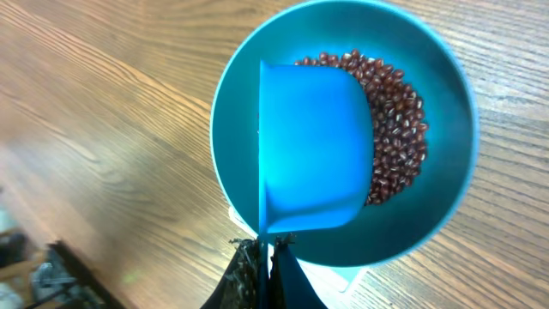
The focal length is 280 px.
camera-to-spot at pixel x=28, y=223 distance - 57.2 cm
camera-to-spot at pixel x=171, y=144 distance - 36.6 cm
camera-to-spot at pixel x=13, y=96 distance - 54.3 cm
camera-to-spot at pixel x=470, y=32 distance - 21.5 cm
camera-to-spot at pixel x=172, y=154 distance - 36.7 cm
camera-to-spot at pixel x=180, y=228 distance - 37.6 cm
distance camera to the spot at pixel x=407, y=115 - 19.7 cm
